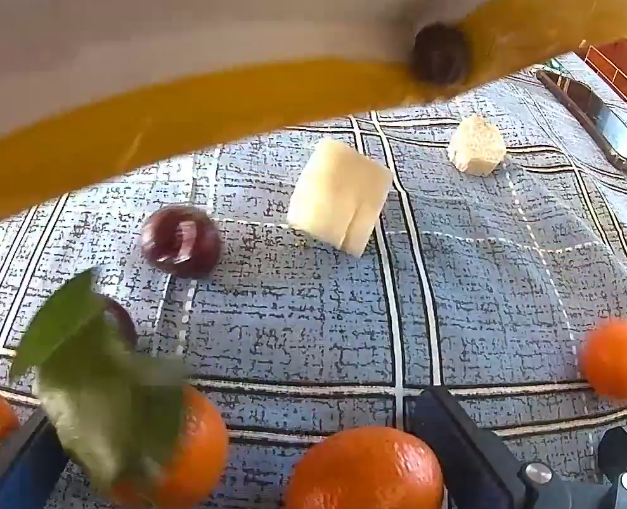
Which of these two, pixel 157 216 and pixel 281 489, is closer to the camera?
pixel 281 489

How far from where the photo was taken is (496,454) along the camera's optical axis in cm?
7.4

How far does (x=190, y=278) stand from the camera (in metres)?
0.121

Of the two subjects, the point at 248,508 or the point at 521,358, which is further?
the point at 521,358

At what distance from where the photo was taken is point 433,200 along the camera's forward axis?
0.175 metres

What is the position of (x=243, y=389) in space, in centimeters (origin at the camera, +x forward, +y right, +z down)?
(10.9, -2.0, 4.0)

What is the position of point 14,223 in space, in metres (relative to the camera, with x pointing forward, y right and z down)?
(0.136, -0.132, -0.016)

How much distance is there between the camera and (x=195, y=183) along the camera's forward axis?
0.161 m

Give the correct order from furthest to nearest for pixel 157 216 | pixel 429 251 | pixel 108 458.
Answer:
1. pixel 429 251
2. pixel 157 216
3. pixel 108 458

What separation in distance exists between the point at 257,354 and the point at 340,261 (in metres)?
0.048

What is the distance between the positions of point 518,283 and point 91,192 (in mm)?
190

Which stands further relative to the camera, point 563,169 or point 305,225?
point 563,169

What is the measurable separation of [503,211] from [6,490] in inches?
8.41

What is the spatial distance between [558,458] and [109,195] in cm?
20.7

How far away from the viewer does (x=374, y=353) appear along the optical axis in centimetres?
12.3

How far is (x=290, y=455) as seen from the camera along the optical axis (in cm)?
9.9

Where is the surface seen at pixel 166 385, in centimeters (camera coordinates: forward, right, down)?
(7.2, -3.0, 2.7)

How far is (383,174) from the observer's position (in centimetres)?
13.6

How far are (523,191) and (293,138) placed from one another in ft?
0.412

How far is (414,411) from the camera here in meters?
0.107

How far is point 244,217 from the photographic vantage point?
0.152 meters

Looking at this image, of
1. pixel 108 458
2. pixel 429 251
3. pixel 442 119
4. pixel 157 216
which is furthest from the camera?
pixel 442 119

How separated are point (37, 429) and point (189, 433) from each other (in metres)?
0.040
